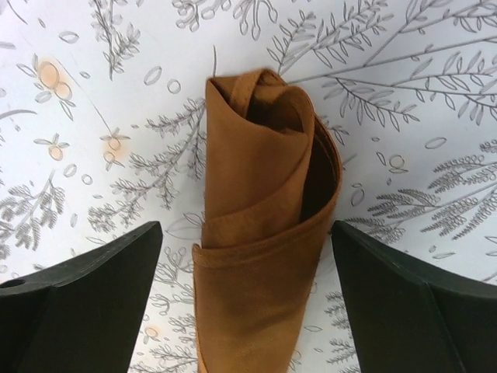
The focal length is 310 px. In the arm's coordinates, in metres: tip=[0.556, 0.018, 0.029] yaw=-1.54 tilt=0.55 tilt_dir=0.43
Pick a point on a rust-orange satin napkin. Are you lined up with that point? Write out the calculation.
Rust-orange satin napkin: at (273, 176)
Spot straight below the gripper: (245, 229)
Offset right in the image ≈ 0.017 m
Offset up in the image ≈ 0.036 m
Image right, in the arm's axes = (cos(yaw), sin(yaw)) = (cos(-1.54), sin(-1.54)) = (0.031, -1.000)
Image up, in the arm's axes = (-sin(yaw), cos(yaw)) = (1.000, 0.031)
Move = offset right × image right + offset up × image up = 0.017 × (0.031, -1.000) + 0.036 × (1.000, 0.031) = (0.037, -0.016) m
New position = tip + move = (0.556, 0.018) + (0.037, -0.016) = (0.593, 0.002) m
Length of the move = √(0.037² + (-0.016)²) = 0.040 m
Lined up (within 0.02 m)? 0.040 ≥ 0.02, so no
